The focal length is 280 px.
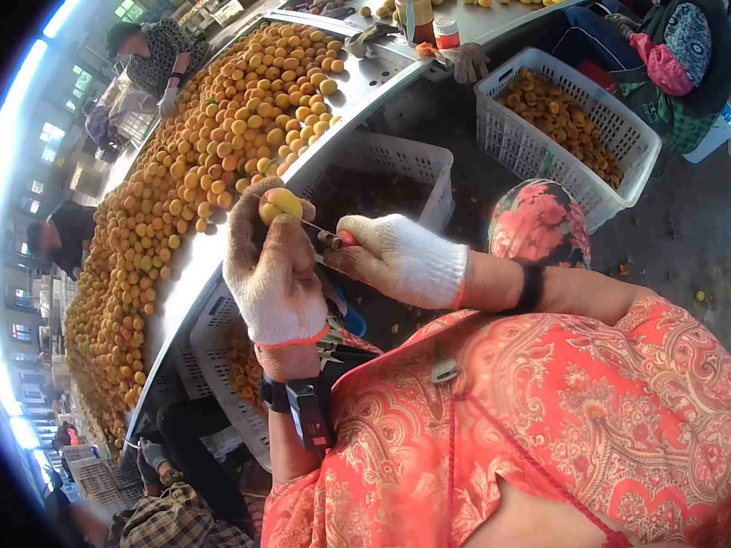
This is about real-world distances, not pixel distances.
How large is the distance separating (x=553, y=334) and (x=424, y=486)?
0.142 meters

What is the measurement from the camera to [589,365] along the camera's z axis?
13.6 cm

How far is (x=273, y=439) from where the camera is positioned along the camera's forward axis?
0.858 ft

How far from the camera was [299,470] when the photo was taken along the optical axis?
0.778 ft

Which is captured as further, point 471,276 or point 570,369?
point 471,276

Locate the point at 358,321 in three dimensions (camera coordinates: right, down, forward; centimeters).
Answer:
(-2.4, 14.8, 86.6)

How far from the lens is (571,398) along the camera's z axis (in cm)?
12.1

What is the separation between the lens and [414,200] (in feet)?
2.537

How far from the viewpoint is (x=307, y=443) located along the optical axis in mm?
209

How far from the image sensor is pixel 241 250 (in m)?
0.207

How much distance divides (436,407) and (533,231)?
26.2 centimetres

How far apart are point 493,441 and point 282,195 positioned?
0.235m

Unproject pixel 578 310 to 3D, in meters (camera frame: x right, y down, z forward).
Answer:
(0.191, 0.035, 0.199)

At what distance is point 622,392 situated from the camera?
0.336 feet

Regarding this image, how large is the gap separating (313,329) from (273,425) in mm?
131

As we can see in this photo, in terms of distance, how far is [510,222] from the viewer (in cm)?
35.1

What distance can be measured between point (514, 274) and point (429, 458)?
0.164 m

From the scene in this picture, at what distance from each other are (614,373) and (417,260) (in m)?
0.172

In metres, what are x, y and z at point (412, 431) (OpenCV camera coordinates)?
(0.032, 0.117, 0.182)
